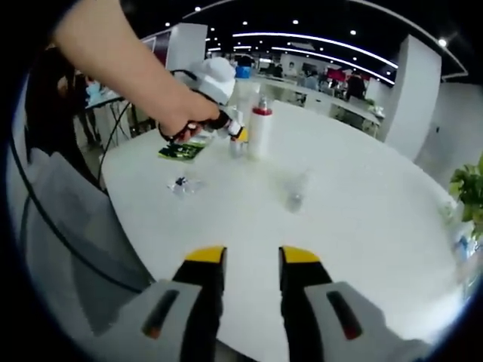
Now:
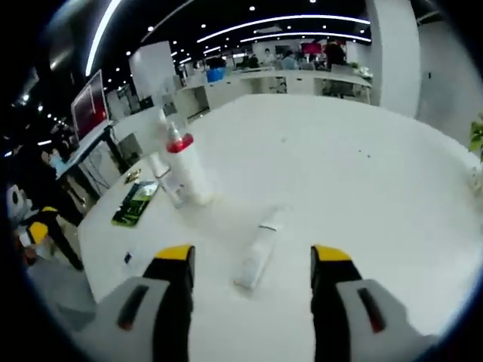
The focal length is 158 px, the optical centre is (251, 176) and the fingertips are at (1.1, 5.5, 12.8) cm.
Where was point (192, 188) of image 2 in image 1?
[259, 145]
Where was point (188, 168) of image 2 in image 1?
[263, 129]
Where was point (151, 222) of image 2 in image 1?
[204, 162]
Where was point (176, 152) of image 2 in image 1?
[263, 115]
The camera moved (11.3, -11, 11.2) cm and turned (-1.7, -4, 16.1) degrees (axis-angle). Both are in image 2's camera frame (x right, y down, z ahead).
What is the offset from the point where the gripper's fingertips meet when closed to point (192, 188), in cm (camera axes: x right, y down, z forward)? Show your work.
Match in image 1: (259, 145)
Lens distortion: small
Corrected for the turn = (259, 145) rotated by (1.7, 4, -16.1) degrees = (260, 137)
Disparity in x = 260 - 192 = 68 px
Pixels from centre = 260 - 251 = 9 px
Depth = (focal length * move right - pixels from centre * move ahead) / disparity = (158 * 11.3 - 9 * 11.2) / 68 = (1785.4 - 100.8) / 68 = 1684.6 / 68 = 24.8 cm
Right of the camera: about -9.7 cm
Down from the camera: about 2.0 cm
From the fingertips = (right, down, depth) - fingertips = (-9.7, 2.0, 24.8) - (1.1, 5.5, 12.8) = (-10.8, -3.5, 12.0) cm
Would closing now pinch that exact spot? no
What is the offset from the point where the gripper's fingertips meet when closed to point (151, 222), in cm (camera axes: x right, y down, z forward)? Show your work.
Match in image 1: (204, 162)
Lens distortion: too large to triangulate
Depth by eye: about 26.1 cm
Right of the camera: about -20.0 cm
Down from the camera: about 9.3 cm
From the fingertips = (right, down, depth) - fingertips = (-20.0, 9.3, 26.1) - (1.1, 5.5, 12.8) = (-21.1, 3.8, 13.3) cm
Would closing now pinch that exact spot? no
